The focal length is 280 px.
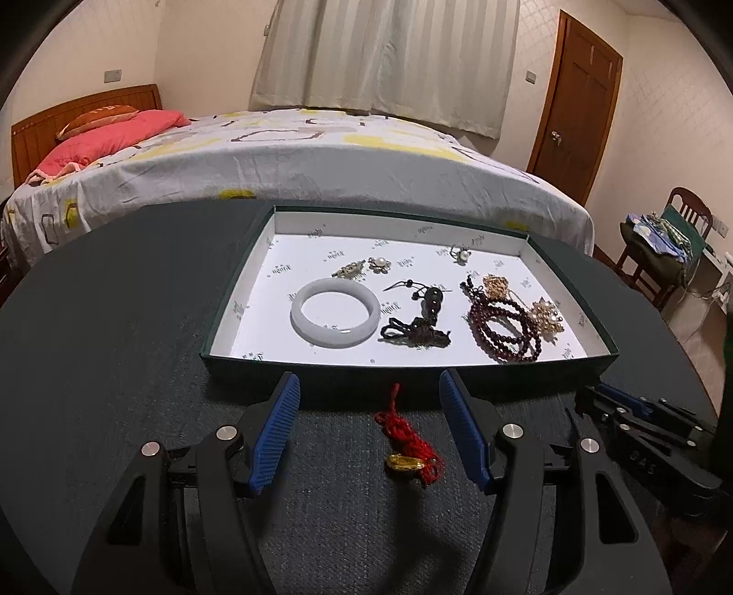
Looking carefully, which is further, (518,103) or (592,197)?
(592,197)

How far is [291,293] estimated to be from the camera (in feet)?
0.756

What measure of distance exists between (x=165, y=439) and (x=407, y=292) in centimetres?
22.3

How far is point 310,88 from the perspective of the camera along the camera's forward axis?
1.302m

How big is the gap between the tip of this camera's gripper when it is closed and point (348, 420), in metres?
0.043

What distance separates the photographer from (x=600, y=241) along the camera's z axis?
1.845m

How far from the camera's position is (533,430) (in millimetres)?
158

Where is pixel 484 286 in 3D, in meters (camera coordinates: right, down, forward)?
(0.120, -0.021, 0.278)

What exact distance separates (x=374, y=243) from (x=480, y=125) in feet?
5.971

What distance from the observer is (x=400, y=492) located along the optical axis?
0.411 feet

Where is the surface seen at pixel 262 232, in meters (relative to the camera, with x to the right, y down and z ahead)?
(-0.105, -0.072, 0.253)

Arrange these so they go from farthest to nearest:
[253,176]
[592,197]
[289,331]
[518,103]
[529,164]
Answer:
[592,197] > [529,164] > [518,103] > [253,176] > [289,331]

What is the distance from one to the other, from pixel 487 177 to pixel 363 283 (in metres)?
0.399

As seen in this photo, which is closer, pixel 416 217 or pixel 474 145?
pixel 416 217

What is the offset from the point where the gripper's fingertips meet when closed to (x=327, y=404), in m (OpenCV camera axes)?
(-0.026, 0.025, 0.031)

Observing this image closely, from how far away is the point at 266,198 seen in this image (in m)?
0.451

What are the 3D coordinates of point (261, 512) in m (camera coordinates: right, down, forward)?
(-0.055, 0.104, 0.106)

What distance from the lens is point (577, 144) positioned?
1.538m

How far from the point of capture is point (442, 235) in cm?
32.1

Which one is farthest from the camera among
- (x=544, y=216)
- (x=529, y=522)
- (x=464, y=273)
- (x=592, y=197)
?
(x=592, y=197)

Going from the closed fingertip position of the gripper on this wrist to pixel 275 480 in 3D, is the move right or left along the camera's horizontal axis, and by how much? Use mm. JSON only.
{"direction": "left", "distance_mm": 50}

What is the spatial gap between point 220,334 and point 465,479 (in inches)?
6.86

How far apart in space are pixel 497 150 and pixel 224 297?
7.039ft

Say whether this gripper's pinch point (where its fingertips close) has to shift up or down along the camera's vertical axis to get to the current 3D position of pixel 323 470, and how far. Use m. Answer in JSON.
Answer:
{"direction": "down", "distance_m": 0.053}

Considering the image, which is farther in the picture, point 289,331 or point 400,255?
point 400,255

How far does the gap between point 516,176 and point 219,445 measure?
25.47 inches

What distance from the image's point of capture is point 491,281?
0.905 ft
